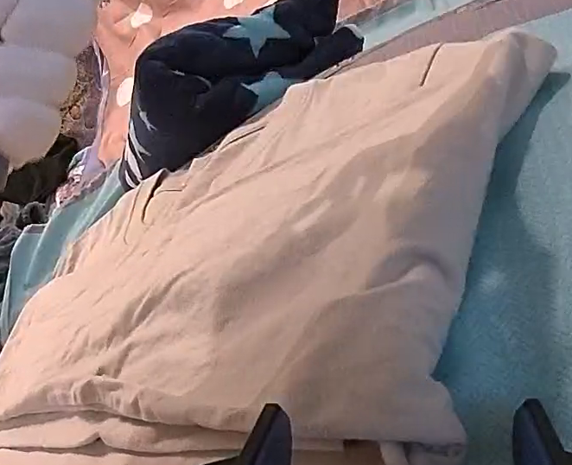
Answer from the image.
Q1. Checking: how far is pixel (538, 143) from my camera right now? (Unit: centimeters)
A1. 16.8 cm

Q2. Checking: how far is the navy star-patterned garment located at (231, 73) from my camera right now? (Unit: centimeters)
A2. 43.4 cm

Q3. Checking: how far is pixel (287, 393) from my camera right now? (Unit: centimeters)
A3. 14.4 cm

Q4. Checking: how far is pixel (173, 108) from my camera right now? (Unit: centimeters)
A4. 42.4 cm

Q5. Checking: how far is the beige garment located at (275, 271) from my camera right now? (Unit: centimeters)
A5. 19.8 cm

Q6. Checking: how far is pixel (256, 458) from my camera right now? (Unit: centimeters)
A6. 9.6 cm

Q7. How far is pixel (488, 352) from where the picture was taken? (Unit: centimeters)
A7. 12.6 cm

